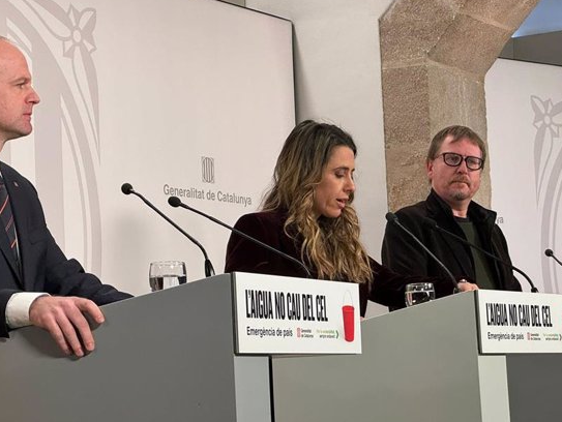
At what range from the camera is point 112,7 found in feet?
17.9

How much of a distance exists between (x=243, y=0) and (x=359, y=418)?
13.4ft

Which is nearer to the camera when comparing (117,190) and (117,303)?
(117,303)

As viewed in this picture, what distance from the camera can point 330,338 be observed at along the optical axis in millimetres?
2476

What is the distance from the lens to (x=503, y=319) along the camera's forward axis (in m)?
3.12

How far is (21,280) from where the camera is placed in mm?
2788

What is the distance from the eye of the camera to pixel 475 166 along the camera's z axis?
5014mm

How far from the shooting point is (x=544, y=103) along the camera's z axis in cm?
767

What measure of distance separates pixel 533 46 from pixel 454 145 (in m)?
4.61

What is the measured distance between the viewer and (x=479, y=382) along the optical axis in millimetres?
3058

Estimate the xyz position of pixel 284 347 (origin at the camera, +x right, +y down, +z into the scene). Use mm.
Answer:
(6, 254, 2312)

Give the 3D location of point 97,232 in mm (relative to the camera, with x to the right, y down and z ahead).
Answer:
(-770, 89, 5205)

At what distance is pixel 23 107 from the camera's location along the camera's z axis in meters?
3.06

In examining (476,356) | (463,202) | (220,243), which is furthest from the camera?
(220,243)

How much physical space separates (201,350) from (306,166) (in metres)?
1.97

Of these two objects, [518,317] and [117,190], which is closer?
[518,317]

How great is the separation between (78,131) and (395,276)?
1.68 m

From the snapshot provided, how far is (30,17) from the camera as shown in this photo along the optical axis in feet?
16.5

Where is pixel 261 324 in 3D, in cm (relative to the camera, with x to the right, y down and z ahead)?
(-4, 20, 224)

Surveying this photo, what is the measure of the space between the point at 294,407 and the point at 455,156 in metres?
1.97

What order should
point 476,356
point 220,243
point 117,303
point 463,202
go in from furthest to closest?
point 220,243 > point 463,202 > point 476,356 > point 117,303

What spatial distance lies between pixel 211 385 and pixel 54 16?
129 inches

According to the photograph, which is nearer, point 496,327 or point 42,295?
point 42,295
